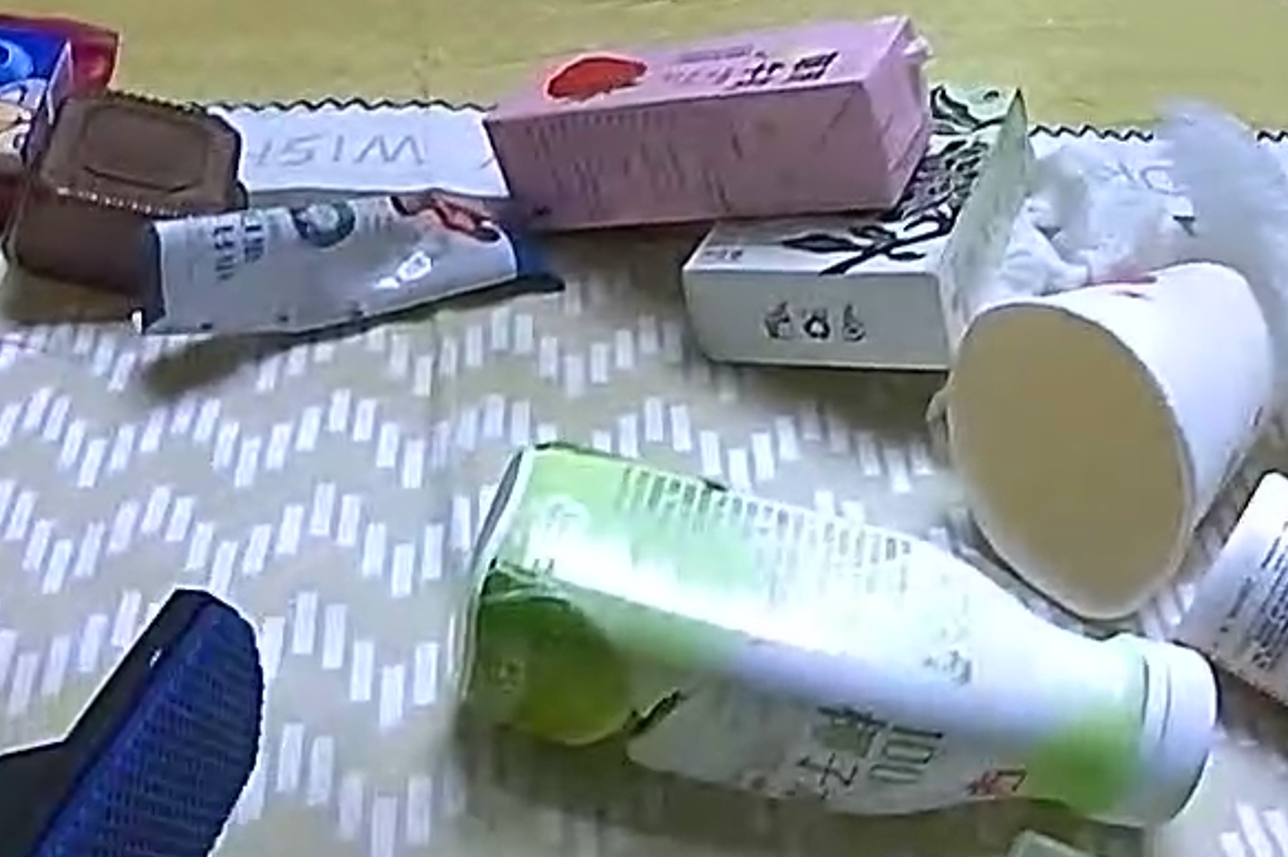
If this photo were flipped left-to-right, would the white-and-blue plastic wrapper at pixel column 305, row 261 appear to the right or left of the paper cup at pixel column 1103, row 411? right
If the photo were rotated 180 degrees, would the white-and-blue plastic wrapper be to the right or left of the paper cup? right
